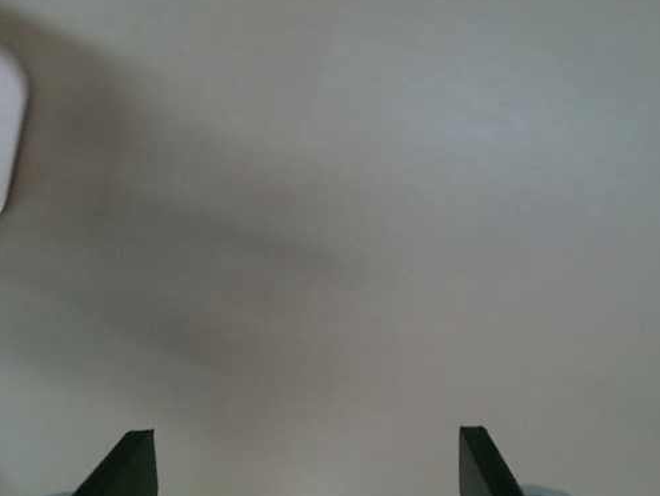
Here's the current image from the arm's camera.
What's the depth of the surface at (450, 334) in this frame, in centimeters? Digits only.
53.9
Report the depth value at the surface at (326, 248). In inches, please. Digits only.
20.9
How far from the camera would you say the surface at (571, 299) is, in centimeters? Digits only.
51.7
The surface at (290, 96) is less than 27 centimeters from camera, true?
no
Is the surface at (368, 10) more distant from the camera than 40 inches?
no
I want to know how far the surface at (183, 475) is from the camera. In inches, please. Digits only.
24.0
